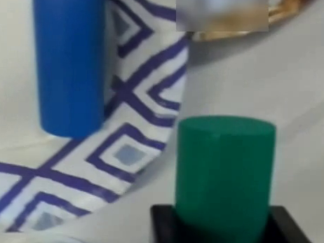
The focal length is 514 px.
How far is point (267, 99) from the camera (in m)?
0.263
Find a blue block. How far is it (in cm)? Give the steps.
Position in the image: (68, 61)
Endpoints: (36, 60), (105, 57)
Span in pixels = √((105 − 36)² + (60 − 57)²) = 69 px
Real span ≈ 2.8 cm
Depth = focal length × real span ÷ span in pixels = 514 × 2.8 ÷ 69 = 20.9 cm
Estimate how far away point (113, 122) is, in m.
0.241
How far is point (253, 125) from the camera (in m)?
0.158
